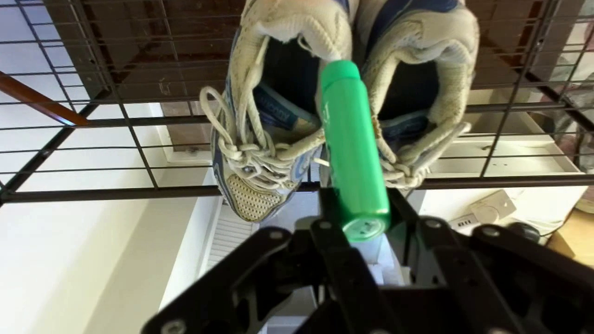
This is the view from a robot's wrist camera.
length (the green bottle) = 10 cm
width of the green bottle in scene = 2 cm
